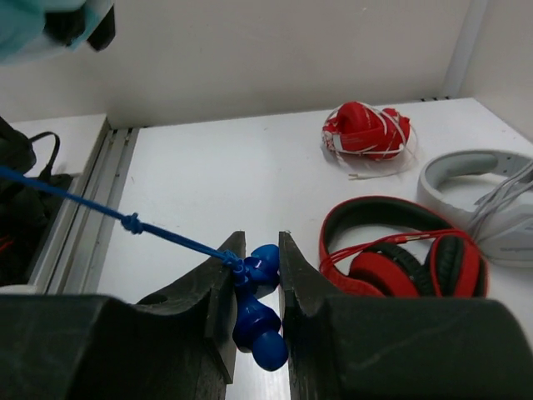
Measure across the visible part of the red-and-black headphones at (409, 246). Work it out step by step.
Real span ≈ 15.0 cm
Edges: (320, 246), (476, 247)
Span in pixels = √((476 − 320)² + (247 − 246)²) = 156 px
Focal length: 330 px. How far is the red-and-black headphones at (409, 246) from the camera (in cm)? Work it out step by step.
Depth = focal length × real span ÷ span in pixels = 330 × 15.0 ÷ 156 = 31.7 cm
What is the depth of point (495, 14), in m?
0.61
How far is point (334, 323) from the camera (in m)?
0.03
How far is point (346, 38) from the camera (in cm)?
63.6
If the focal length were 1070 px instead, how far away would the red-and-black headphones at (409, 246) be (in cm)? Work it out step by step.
Depth = focal length × real span ÷ span in pixels = 1070 × 15.0 ÷ 156 = 102.9 cm
